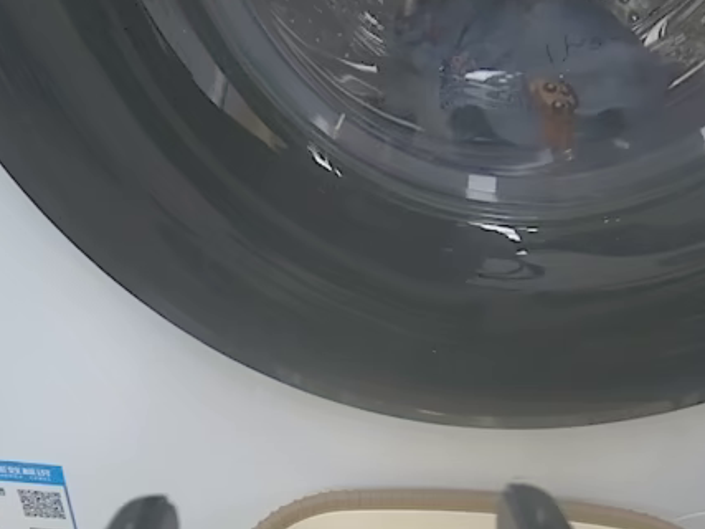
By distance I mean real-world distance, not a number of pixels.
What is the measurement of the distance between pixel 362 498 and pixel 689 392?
0.607ft

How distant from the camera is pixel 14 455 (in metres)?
0.448

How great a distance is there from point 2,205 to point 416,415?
0.680ft

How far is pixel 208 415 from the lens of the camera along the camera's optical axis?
0.424m

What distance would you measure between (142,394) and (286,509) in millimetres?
99

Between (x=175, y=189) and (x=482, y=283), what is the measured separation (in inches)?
5.21

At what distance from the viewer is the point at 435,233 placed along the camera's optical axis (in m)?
0.349

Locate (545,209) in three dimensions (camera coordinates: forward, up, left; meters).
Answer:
(0.362, 0.024, -0.086)

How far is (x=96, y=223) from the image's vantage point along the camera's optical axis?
0.326 m

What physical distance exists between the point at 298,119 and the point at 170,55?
57mm

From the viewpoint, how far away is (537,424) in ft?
1.196

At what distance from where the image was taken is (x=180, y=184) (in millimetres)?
326

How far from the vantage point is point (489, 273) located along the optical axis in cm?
34.5

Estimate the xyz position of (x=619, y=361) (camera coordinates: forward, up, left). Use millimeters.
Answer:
(340, -42, -114)

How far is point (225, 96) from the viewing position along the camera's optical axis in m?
0.330

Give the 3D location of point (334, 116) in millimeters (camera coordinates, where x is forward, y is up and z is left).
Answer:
(352, 62, 7)

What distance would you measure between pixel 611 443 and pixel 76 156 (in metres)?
0.305

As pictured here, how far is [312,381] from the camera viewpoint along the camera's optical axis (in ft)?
1.192

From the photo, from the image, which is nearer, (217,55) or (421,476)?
(217,55)
